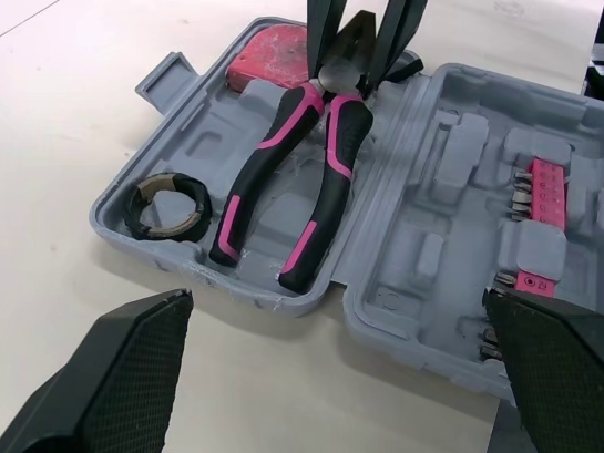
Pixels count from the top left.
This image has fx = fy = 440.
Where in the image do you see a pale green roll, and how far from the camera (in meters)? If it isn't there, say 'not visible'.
not visible

